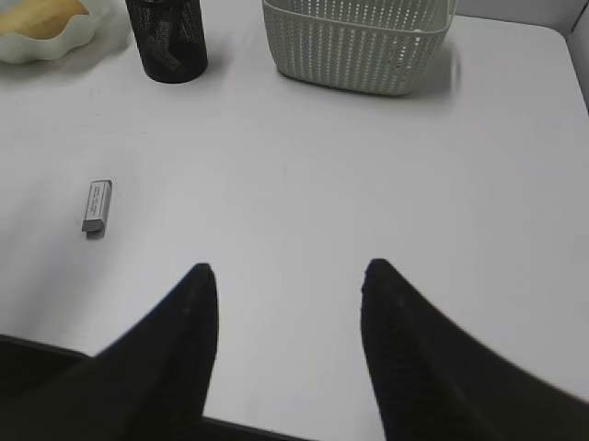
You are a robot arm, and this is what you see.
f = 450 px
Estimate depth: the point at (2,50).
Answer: 19.6 inches
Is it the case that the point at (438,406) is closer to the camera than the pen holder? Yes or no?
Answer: yes
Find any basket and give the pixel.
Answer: (354,47)
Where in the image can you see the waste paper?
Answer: can't see any waste paper
